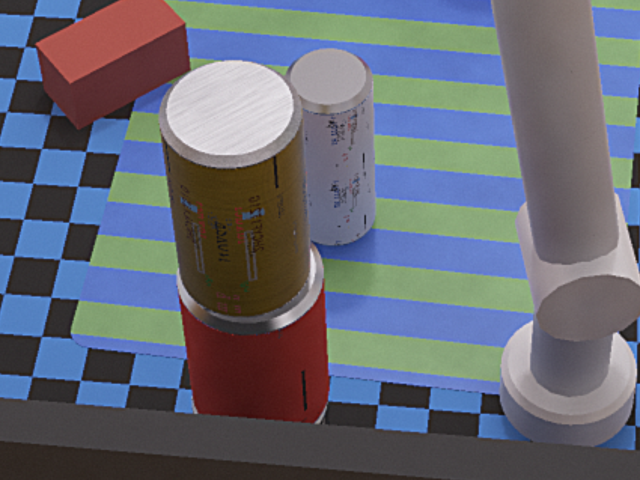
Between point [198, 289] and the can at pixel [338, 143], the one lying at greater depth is the can at pixel [338, 143].
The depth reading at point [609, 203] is 1.11 metres.
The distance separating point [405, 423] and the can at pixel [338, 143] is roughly 0.17 metres.
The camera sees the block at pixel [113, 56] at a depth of 1.39 metres.
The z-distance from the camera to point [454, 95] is 1.42 metres.
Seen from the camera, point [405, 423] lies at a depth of 1.26 metres.
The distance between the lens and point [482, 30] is 1.46 metres.
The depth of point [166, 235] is 1.35 metres.
